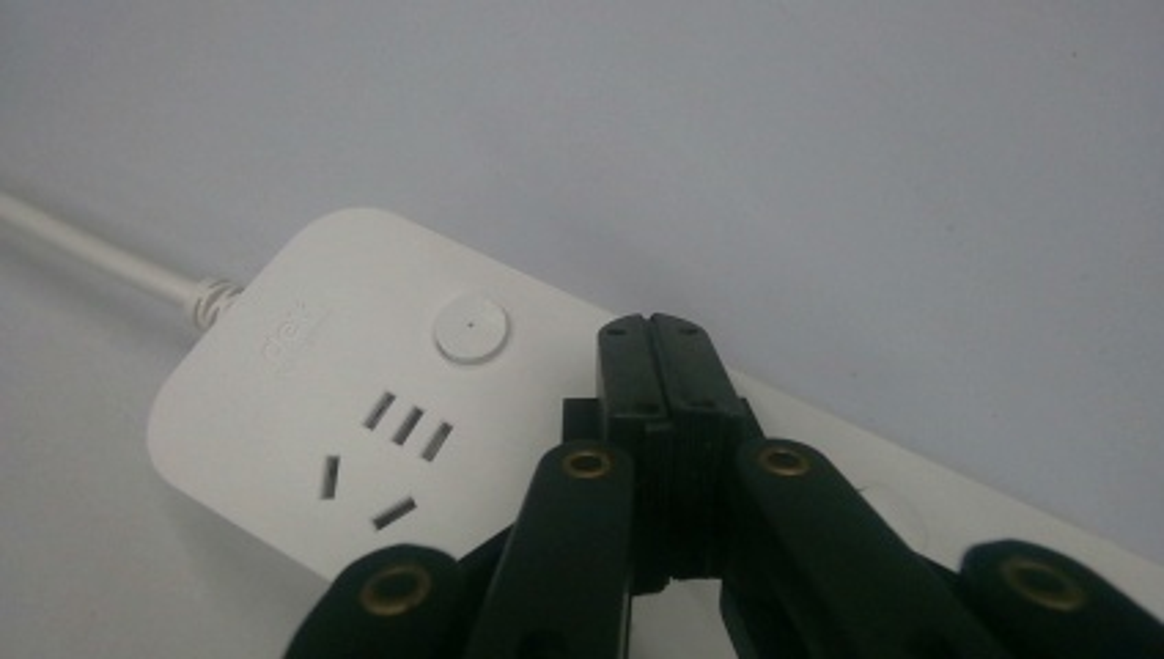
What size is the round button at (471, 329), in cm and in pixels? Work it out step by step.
Actual size ≈ 1.4 cm
Edge pixels: (435, 329), (506, 329)
Size in the image = 506 - 435 = 71 px
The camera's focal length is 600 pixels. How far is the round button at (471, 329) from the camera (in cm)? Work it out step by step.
Depth = focal length × actual size / size in the image = 600 × 1.4 / 71 = 11.8 cm
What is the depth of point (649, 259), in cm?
16.4
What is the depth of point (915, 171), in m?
0.180
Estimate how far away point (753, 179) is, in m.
0.178
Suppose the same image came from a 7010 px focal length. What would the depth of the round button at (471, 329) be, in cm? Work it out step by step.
Depth = focal length × actual size / size in the image = 7010 × 1.4 / 71 = 138.2 cm
